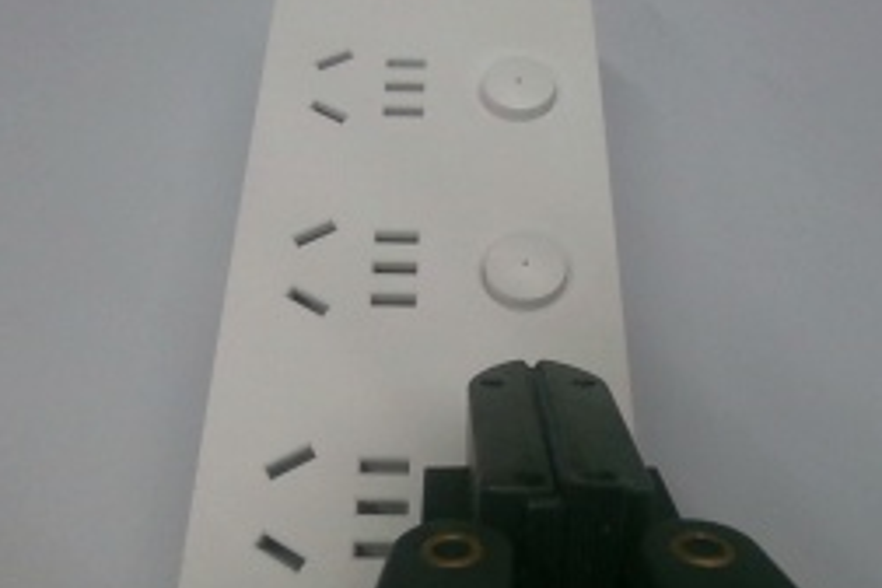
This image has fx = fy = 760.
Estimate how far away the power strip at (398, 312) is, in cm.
12.8
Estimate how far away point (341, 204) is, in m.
0.14
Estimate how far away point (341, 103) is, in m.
0.15
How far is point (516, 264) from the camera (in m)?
0.13
